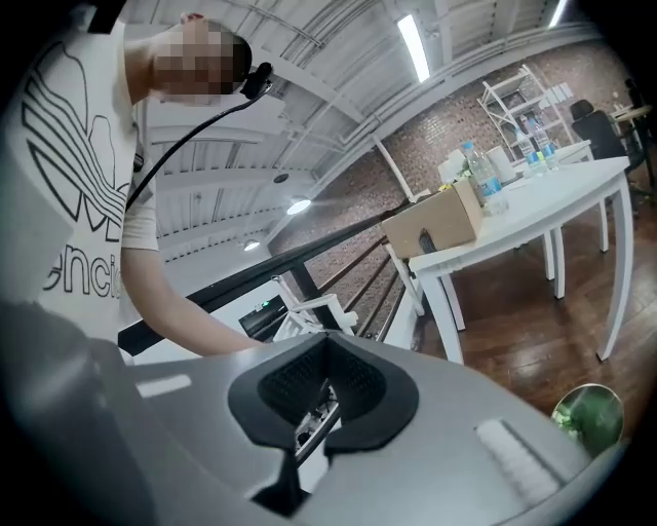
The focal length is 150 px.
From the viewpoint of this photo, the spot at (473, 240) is 338 millimetres away.
